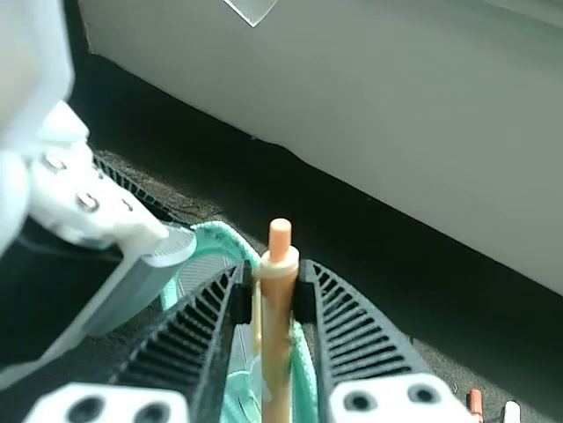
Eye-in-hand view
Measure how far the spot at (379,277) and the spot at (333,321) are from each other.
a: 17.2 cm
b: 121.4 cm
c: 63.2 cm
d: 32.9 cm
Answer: d
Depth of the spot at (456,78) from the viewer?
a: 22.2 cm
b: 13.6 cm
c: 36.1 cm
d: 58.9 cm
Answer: c
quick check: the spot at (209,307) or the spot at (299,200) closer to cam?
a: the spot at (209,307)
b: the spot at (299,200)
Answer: a
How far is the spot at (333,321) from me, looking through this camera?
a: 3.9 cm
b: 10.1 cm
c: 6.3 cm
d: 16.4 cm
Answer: b
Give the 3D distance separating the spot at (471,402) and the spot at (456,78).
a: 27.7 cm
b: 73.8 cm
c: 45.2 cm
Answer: a
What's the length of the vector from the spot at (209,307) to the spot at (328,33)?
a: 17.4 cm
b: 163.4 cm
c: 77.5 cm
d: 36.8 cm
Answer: d
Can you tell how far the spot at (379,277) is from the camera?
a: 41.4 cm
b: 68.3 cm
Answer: a
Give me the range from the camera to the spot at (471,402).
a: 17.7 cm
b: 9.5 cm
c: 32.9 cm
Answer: c
